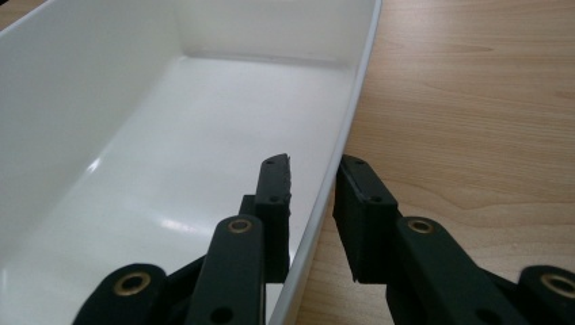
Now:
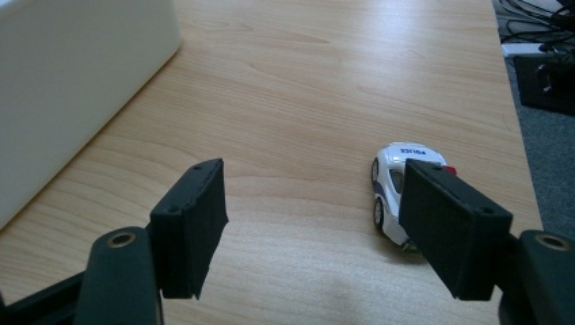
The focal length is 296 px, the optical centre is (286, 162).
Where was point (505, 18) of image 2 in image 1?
out of view
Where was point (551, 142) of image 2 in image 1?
out of view
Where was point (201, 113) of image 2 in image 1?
[404, 141]
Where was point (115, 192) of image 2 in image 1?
hidden
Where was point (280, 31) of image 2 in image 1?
[434, 45]
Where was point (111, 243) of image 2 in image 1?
on the gripper
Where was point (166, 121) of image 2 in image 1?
[372, 153]
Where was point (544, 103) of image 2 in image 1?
out of view
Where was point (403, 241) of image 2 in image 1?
out of view
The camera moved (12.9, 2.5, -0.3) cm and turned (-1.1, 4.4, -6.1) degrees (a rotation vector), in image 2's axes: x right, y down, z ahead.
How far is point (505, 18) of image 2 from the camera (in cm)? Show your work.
In image 1: out of view, so can't triangulate
Depth ≈ 143.0 cm
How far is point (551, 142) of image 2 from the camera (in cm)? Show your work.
In image 1: out of view, so can't triangulate
Depth ≈ 100.3 cm
